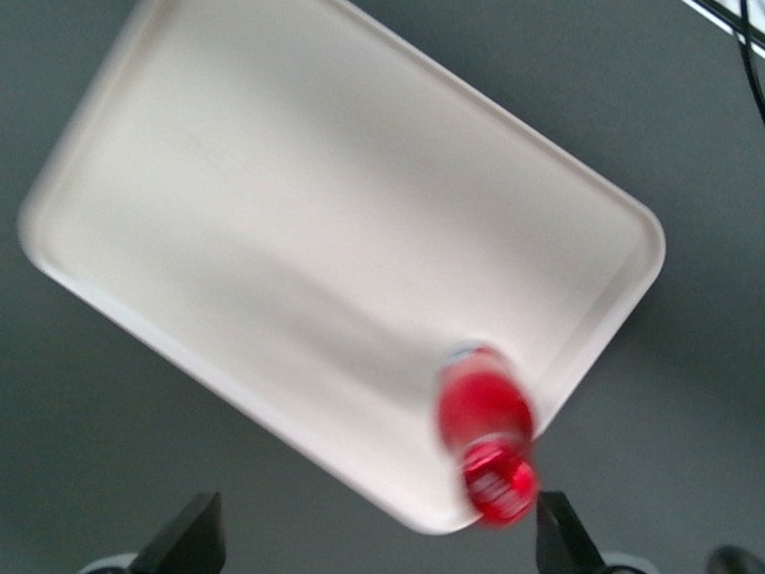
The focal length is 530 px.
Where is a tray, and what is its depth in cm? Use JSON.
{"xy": [277, 220], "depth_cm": 37.4}
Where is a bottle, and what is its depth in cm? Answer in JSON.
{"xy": [487, 436], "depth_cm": 23.3}
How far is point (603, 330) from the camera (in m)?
0.37
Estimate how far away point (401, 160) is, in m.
0.36
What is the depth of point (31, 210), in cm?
38.3
